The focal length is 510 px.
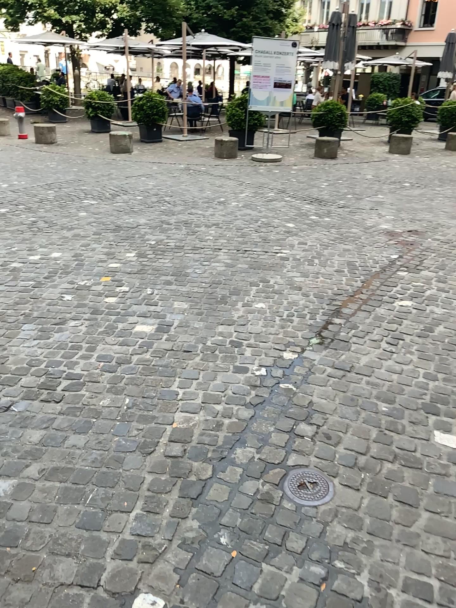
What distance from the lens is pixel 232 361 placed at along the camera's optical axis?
2.96 metres

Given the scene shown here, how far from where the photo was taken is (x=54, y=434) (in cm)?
229

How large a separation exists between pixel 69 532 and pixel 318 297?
262 centimetres

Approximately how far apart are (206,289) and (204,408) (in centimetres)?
159

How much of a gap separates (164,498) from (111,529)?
228mm

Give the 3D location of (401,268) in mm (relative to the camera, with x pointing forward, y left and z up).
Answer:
(4480, -1545, 257)

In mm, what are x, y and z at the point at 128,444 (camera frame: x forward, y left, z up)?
(2242, 438, -651)

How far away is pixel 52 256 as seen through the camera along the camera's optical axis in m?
4.68

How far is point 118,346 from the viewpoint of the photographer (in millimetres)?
3088

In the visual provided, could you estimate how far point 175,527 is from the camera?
1820mm

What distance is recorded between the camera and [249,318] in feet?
11.5

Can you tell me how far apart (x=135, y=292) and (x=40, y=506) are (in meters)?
2.19

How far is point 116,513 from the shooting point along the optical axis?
1869 millimetres

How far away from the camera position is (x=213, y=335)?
3270 mm

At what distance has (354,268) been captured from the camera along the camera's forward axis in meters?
4.48

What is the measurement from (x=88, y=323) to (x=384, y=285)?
2370 mm

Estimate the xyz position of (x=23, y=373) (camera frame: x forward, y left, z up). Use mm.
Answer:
(2809, 1130, -420)
